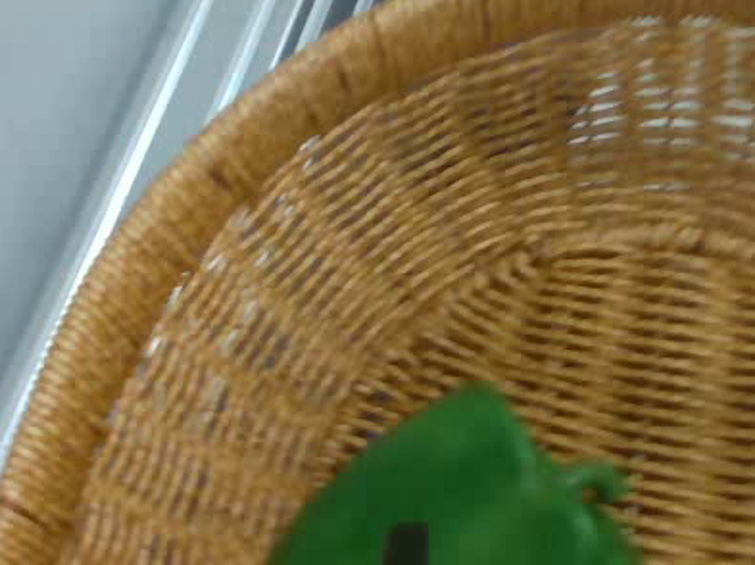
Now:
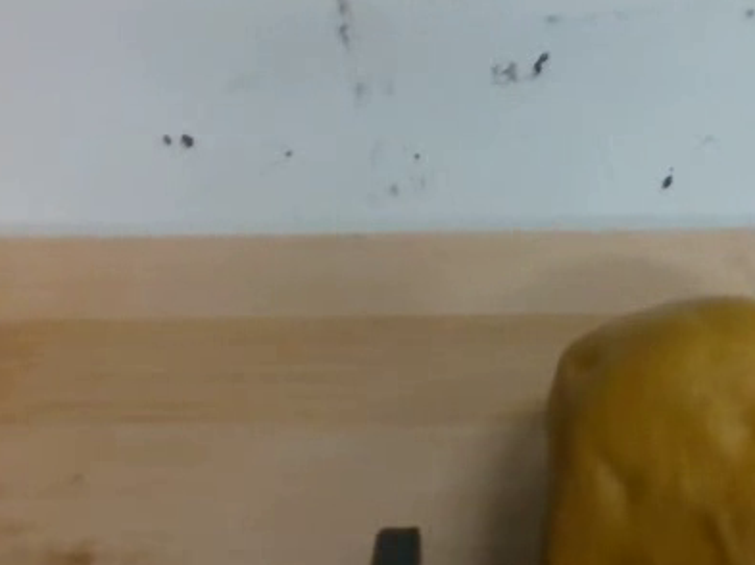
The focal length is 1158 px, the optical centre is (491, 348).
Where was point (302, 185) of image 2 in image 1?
out of view
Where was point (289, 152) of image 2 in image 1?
out of view
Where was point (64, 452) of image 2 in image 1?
out of view
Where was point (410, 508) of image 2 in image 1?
out of view
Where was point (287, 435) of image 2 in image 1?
out of view
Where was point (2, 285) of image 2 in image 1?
out of view
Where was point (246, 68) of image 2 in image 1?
out of view
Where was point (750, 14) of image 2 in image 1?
out of view
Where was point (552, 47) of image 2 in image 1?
out of view
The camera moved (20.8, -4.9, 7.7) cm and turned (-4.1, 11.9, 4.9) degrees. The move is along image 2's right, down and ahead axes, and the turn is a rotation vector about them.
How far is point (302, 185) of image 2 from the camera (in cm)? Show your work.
In image 1: out of view, so can't triangulate
Estimated depth: about 28.1 cm
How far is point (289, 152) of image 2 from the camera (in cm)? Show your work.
In image 1: out of view, so can't triangulate
Estimated depth: about 28.4 cm
